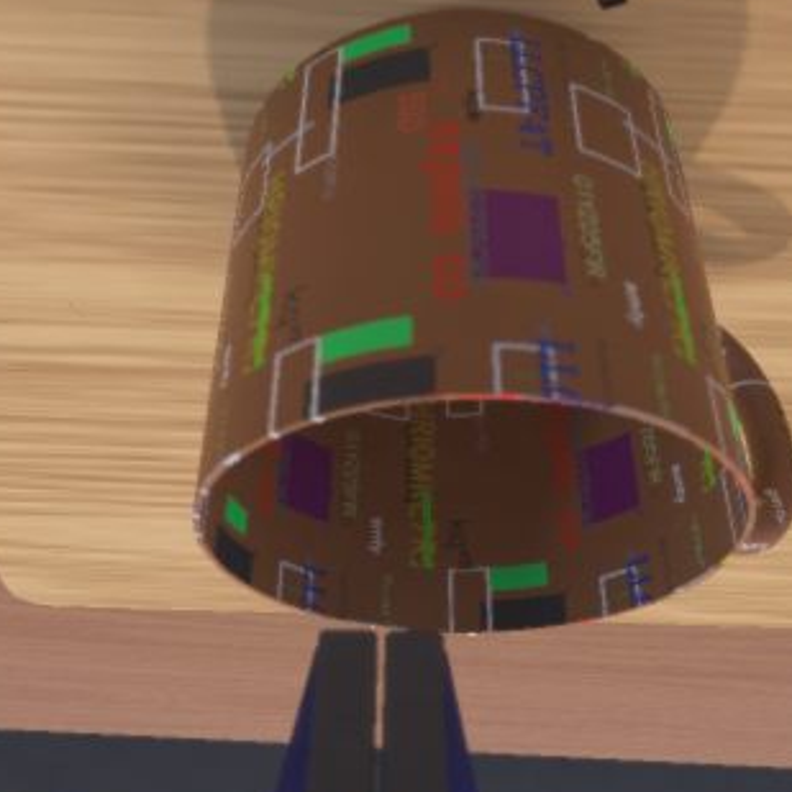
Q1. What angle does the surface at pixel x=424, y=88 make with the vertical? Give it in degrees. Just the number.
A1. 1

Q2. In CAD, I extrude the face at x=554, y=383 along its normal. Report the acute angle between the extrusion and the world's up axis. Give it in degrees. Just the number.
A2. 89

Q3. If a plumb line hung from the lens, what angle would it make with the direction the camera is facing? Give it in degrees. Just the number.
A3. 58

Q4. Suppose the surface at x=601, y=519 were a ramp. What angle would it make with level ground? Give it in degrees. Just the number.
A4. 90

